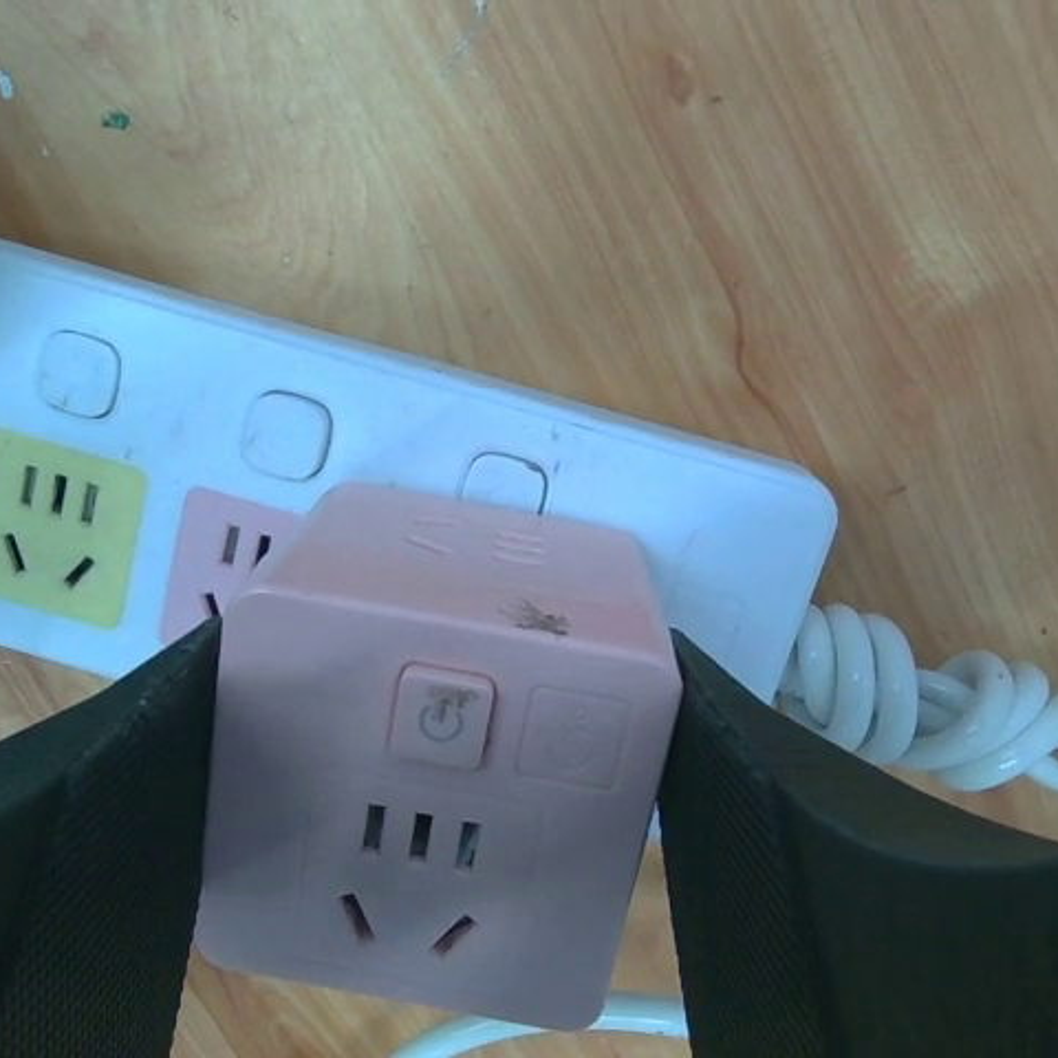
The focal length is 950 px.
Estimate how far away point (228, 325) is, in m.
0.174
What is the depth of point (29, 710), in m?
0.230
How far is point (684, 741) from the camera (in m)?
0.117
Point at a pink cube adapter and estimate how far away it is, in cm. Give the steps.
Pixel: (435, 750)
Endpoints: (217, 711), (653, 790)
Size in the image = √((653 - 217)² + (790 - 711)²) = 443 px
Physical size ≈ 5.8 cm
Distance from the camera = focal length · physical size / size in the image = 950 · 5.8 / 443 = 12.4 cm
